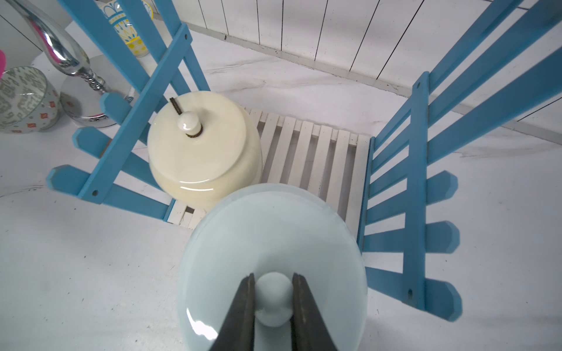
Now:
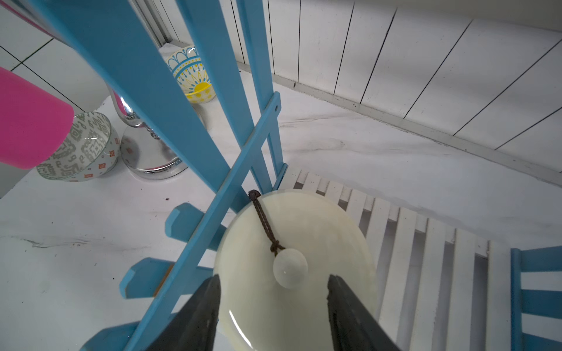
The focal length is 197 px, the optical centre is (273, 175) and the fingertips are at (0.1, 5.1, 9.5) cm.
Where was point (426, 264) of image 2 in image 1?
[316, 158]
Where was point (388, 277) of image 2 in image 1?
[291, 169]
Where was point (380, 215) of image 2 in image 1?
[288, 128]
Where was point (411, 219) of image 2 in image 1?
[309, 128]
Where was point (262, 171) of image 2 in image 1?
[184, 89]
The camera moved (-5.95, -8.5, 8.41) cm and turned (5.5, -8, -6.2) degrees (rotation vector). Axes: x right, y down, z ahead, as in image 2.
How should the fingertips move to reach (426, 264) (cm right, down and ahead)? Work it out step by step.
Match in image 1: (316, 158)
Lens distortion: small, but non-square pixels can throw off triangulation
Estimated depth ≈ 22.6 cm
Right of the camera ≈ 17.7 cm
Down from the camera ≈ 9.6 cm
From the fingertips = (right, down, depth) − fingertips = (17.7, 9.6, 22.6) − (0.1, 5.1, 9.5) = (17.6, 4.5, 13.1) cm
Between the fingers? no
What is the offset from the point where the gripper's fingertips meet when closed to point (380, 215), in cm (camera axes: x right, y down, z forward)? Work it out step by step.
Match in image 1: (288, 128)
Lens distortion: small, but non-square pixels can throw off triangulation
Estimated depth ≈ 25.4 cm
Right of the camera ≈ 13.9 cm
Down from the camera ≈ 4.7 cm
From the fingertips = (right, down, depth) − fingertips = (13.9, 4.7, 25.4) − (0.1, 5.1, 9.5) = (13.8, -0.4, 15.9) cm
Between the fingers? no
